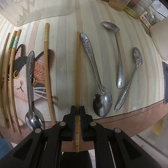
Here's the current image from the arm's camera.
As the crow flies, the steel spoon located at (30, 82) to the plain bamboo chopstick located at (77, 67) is 3 in.
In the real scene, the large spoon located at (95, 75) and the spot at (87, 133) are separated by 4 in, point to point.
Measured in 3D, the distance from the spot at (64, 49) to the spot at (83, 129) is 5 in.
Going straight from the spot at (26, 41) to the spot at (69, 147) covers 9 in.
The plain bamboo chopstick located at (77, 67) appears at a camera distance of 5 in.
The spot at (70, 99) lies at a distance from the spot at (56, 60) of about 3 in.
